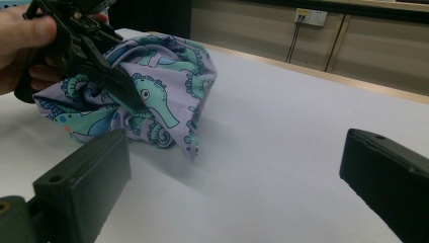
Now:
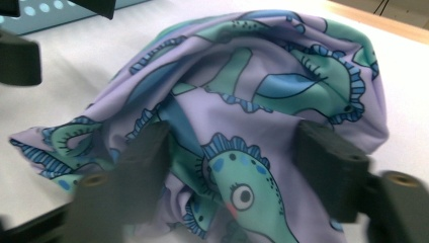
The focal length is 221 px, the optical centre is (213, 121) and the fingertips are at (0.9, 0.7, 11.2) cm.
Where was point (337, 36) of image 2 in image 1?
[190, 45]
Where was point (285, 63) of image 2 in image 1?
[171, 55]
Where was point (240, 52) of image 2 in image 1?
[151, 51]
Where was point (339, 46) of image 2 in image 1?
[191, 48]
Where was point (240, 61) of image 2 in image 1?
[151, 54]
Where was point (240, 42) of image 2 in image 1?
[150, 46]
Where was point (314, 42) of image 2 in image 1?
[180, 46]
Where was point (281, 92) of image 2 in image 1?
[167, 62]
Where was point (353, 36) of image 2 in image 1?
[197, 46]
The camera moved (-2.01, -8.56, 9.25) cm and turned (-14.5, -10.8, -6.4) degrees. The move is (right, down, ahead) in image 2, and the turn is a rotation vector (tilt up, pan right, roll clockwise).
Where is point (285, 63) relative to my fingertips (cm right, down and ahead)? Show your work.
Match in image 1: (171, 55)
Lens distortion: small
Corrected for the turn = (171, 55) rotated by (14.5, 10.8, 6.4) degrees = (223, -13)
Shift in y = -13 - 63 = -76 px
Pixels from centre = -13 - 121 = -134 px
Depth = (focal length * move down - pixels from centre * move ahead) / shift = (221 * (-8.56) - (-134) * 9.25) / (-76) = (-1891.76 - (-1239.5)) / (-76) = -652.26 / (-76) = 8.6 cm
Right of the camera = (x - centre x) * depth / focal length = (285 - 213) * 8.6 / 221 = 2.8 cm
Down from the camera = (y - centre y) * depth / focal length = (63 - 121) * 8.6 / 221 = -2.3 cm
From the fingertips = (right, down, depth) - fingertips = (2.8, -2.3, 8.6) - (0.9, 0.7, 11.2) = (1.9, -3.0, -2.6) cm
Between the fingers? no
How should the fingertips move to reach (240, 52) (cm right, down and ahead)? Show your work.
Match in image 1: (151, 51)
Lens distortion: small
Corrected for the turn = (151, 51) rotated by (14.5, 10.8, 6.4) degrees = (202, -19)
Shift in y = -19 - 52 = -71 px
Pixels from centre = -19 - 121 = -140 px
Depth = (focal length * move down - pixels from centre * move ahead) / shift = (221 * (-8.56) - (-140) * 9.25) / (-71) = (-1891.76 - (-1295)) / (-71) = -596.76 / (-71) = 8.4 cm
Right of the camera = (x - centre x) * depth / focal length = (240 - 213) * 8.4 / 221 = 1.0 cm
Down from the camera = (y - centre y) * depth / focal length = (52 - 121) * 8.4 / 221 = -2.6 cm
From the fingertips = (right, down, depth) - fingertips = (1.0, -2.6, 8.4) - (0.9, 0.7, 11.2) = (0.1, -3.3, -2.8) cm
Between the fingers? no
